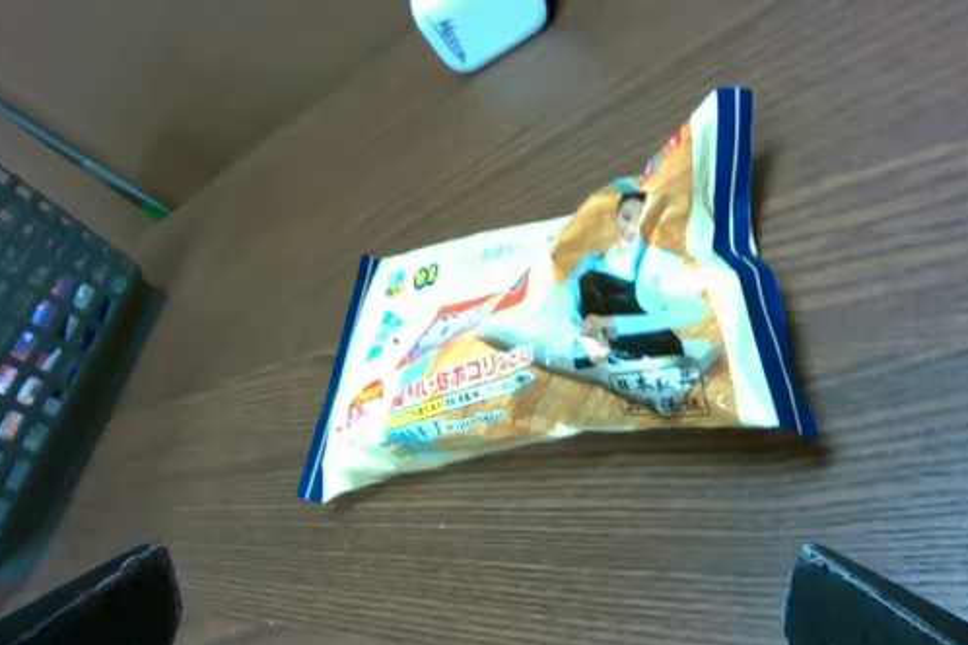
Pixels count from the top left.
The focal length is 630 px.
Before grasping the packet near [562, 339], should you move the gripper right? Answer yes or no.
Answer:
yes
From where this photo was taken, how far away is the packet near [562, 339]? A rough figure will do.
Answer:
It's roughly 8in from the lens.
